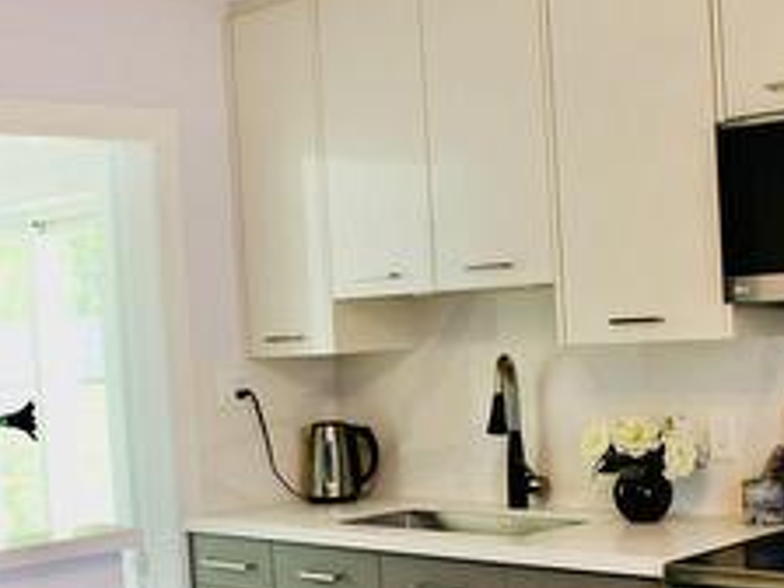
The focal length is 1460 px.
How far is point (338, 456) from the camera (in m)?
4.20
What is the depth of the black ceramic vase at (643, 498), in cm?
343.6
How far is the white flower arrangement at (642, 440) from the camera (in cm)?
343.2
